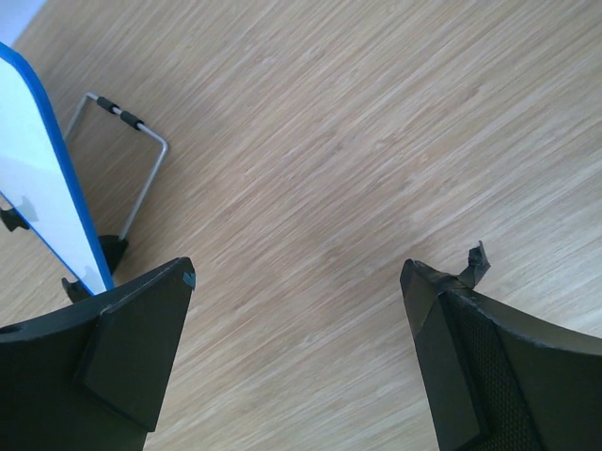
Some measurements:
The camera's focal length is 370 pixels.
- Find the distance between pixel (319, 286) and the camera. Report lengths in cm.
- The camera sees pixel (319, 286) at a depth of 25.8 centimetres.
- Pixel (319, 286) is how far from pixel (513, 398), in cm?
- A straight line from pixel (513, 398) to pixel (319, 286) would be 19.0 centimetres long.
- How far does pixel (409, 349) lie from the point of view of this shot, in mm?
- Relative to the camera, pixel (409, 349) sits at a depth of 228 millimetres.
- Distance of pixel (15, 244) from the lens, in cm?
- The distance between the lens and pixel (15, 244) is 42.4 centimetres.
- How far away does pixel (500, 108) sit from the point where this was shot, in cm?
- In camera coordinates, pixel (500, 108) has a depth of 22.3 centimetres.
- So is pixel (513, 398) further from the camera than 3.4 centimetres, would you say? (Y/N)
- Y
